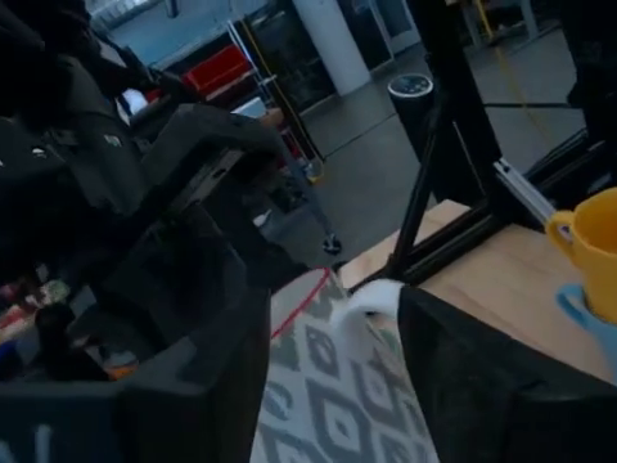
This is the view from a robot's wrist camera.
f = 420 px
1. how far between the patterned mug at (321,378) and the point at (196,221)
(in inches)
about 4.0 in
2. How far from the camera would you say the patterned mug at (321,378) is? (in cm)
about 13.2 cm
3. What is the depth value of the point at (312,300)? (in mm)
about 142 mm
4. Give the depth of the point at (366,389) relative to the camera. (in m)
about 0.136 m
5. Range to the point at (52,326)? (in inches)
about 8.4 in
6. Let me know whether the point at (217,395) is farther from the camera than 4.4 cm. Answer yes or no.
yes
